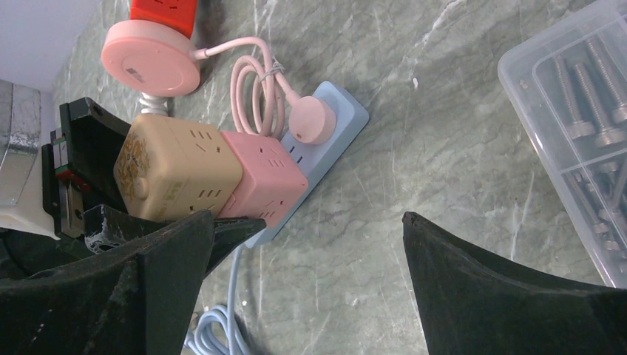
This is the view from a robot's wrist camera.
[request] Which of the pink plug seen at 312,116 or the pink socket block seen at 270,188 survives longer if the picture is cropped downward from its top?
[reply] the pink socket block
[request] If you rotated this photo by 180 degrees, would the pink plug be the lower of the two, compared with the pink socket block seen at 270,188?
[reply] yes
